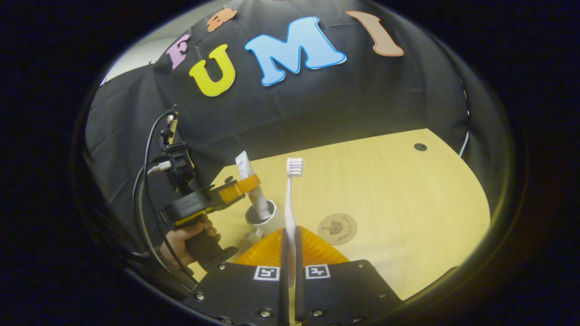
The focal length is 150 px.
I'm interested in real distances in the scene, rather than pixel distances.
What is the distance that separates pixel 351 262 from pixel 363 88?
57.6cm

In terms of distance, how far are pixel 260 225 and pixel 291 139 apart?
0.493 meters

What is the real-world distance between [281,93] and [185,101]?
0.636 metres

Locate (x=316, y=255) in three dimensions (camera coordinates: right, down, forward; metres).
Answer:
(0.019, 0.073, 0.087)

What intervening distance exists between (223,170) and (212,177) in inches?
9.79

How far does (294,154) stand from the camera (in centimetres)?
67.5

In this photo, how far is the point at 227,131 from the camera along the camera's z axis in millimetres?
718

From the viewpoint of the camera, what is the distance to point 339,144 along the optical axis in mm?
611

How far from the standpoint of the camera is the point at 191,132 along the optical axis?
76.5 cm

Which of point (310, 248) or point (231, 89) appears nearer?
point (310, 248)

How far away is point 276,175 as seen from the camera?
22.66 inches

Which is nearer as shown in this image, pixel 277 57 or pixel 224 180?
pixel 277 57

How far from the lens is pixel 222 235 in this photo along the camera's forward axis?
37.4 cm

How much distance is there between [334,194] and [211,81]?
0.822 m

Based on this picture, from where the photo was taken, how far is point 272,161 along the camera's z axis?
0.692m

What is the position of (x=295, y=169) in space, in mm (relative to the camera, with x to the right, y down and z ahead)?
(6, 3, 167)

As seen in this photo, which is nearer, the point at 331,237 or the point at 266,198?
the point at 331,237

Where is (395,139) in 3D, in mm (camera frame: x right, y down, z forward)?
(443, -131, 488)

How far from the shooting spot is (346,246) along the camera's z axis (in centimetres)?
24.9

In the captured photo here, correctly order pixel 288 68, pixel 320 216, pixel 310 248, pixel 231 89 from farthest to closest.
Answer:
pixel 231 89
pixel 288 68
pixel 320 216
pixel 310 248

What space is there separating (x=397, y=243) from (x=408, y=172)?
25.3 centimetres

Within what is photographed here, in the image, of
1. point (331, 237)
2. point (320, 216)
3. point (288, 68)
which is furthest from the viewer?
point (288, 68)

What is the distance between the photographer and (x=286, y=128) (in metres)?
0.631
